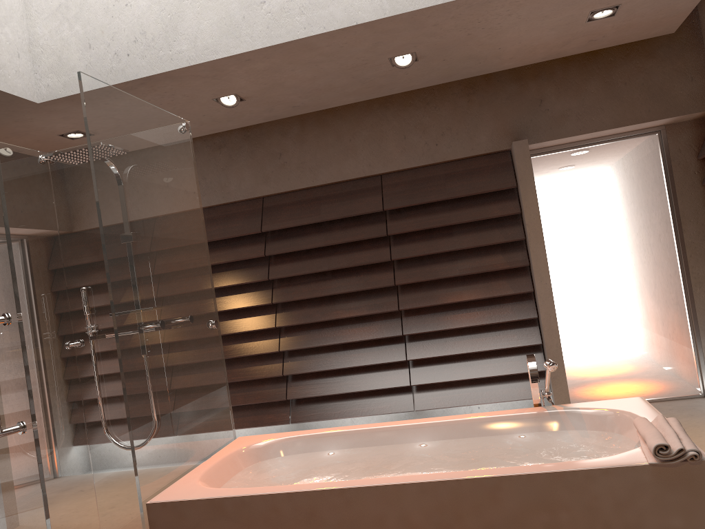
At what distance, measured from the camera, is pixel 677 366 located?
448cm

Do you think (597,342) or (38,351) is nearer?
(38,351)

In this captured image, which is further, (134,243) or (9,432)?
(134,243)

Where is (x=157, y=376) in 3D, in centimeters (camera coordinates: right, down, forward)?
(-83, 47, 259)

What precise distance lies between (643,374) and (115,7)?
4.29 m

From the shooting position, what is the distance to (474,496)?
2.08 meters

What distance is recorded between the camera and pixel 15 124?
379cm

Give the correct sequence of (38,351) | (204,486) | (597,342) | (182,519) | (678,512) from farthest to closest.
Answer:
1. (597,342)
2. (38,351)
3. (204,486)
4. (182,519)
5. (678,512)

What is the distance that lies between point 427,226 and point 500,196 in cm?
58

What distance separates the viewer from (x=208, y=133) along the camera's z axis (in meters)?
4.66

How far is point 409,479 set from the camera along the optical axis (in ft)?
7.06

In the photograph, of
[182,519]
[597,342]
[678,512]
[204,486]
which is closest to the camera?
[678,512]

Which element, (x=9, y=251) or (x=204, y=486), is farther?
(x=204, y=486)

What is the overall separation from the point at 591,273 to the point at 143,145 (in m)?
3.36

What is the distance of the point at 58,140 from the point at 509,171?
320 cm

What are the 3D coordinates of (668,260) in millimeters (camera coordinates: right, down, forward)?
(2324, -33, 4485)

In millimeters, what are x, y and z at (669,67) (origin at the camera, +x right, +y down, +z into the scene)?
(2186, -1355, 4210)

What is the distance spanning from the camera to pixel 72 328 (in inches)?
135

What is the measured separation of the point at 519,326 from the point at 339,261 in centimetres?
141

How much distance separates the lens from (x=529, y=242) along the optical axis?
4184mm

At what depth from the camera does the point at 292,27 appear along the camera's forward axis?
316cm

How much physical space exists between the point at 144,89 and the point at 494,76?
2457mm

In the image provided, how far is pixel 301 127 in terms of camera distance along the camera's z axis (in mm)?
4790
